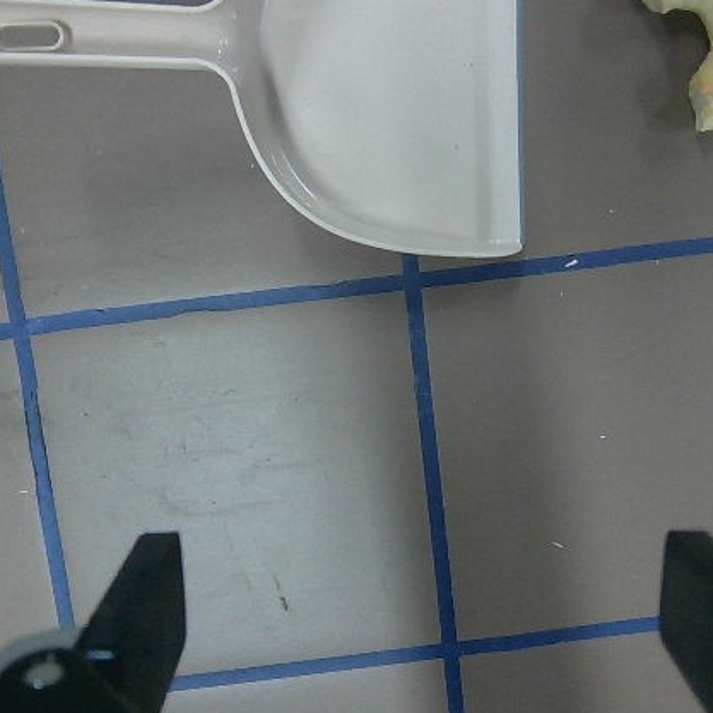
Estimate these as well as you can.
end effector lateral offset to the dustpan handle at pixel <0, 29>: 19.1 centimeters left.
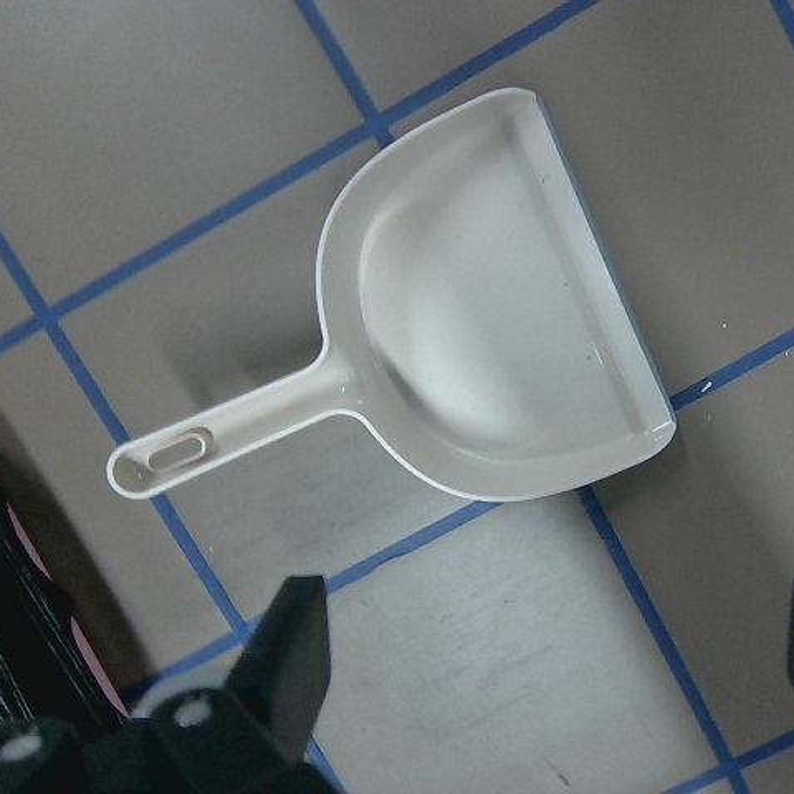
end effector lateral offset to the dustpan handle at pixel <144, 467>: 20.3 centimeters left.
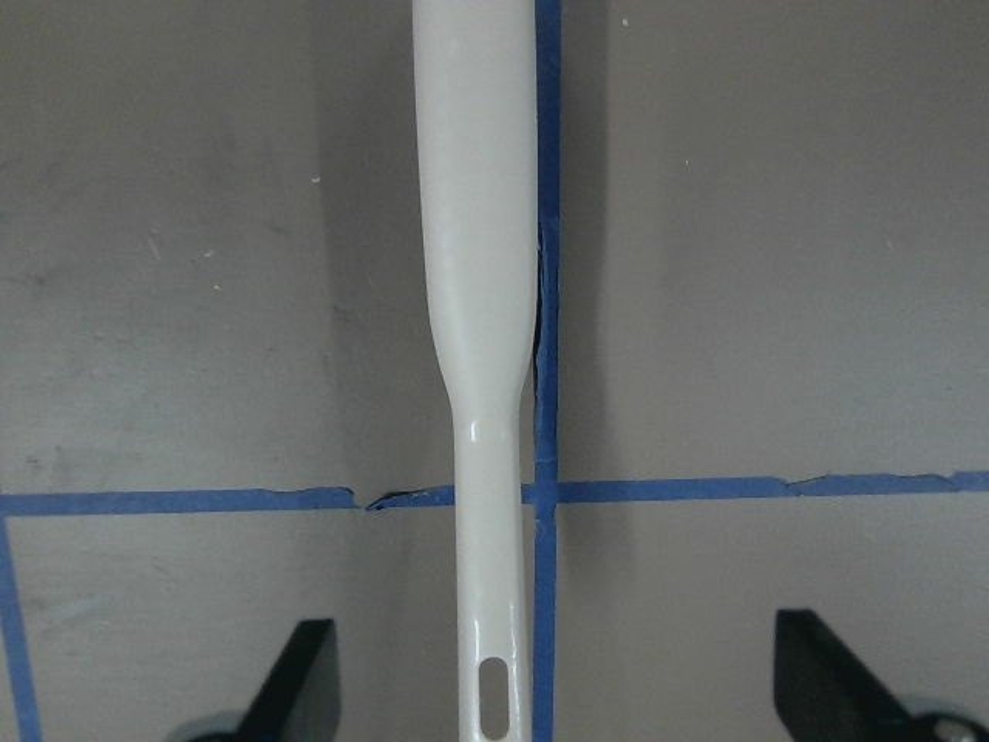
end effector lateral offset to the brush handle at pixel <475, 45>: 2.0 centimeters left.
